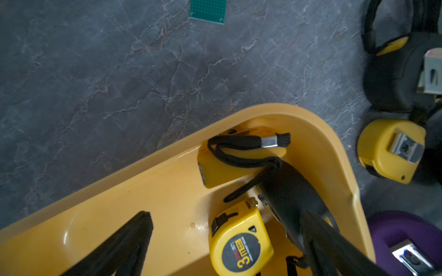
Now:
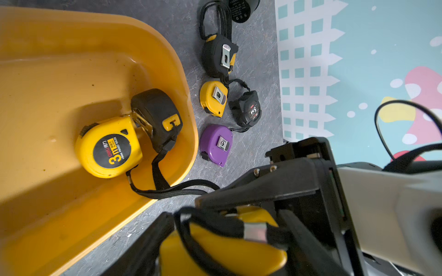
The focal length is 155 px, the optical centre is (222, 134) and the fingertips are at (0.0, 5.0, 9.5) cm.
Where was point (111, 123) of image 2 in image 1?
[238, 221]
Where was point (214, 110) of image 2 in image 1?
[391, 173]
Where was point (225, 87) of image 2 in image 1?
[420, 127]
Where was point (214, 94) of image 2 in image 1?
[395, 148]
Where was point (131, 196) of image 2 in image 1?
out of view
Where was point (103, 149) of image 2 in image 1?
[231, 251]
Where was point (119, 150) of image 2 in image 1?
[248, 252]
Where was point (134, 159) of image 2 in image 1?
[264, 260]
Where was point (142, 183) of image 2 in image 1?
out of view
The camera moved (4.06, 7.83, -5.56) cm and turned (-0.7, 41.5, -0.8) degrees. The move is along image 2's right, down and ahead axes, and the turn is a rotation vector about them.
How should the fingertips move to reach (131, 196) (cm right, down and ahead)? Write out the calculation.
Match in image 1: out of view, so can't triangulate
Depth by eye ≈ 18.5 cm
Right of the camera ≈ -10.9 cm
Down from the camera ≈ 7.0 cm
From the fingertips = (right, down, depth) - fingertips = (-10.9, 7.0, 18.5) - (0.0, 5.0, 9.5) = (-10.9, 2.0, 9.0) cm
Between the fingers? no
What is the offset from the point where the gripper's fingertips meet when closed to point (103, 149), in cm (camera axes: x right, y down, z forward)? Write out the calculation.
Match in image 1: (231, 251)
Lens distortion: small
Corrected for the turn = (231, 251) rotated by (0.7, -41.5, 0.8) degrees = (98, 279)
Shift in y = 279 - 149 = 130 px
Pixels from centre = 279 - 134 = 145 px
Depth = (focal length * move down - pixels from centre * move ahead) / shift = (155 * 7.83 - 145 * (-5.56)) / 130 = (1213.65 - (-806.2)) / 130 = 2019.85 / 130 = 15.5 cm
Right of the camera = (x - centre x) * depth / focal length = (103 - 222) * 15.5 / 155 = -11.9 cm
Down from the camera = (y - centre y) * depth / focal length = (149 - 134) * 15.5 / 155 = 1.5 cm
From the fingertips = (right, down, depth) - fingertips = (-11.9, 1.5, 15.5) - (0.0, 5.0, 9.5) = (-11.9, -3.5, 6.0) cm
Between the fingers? no
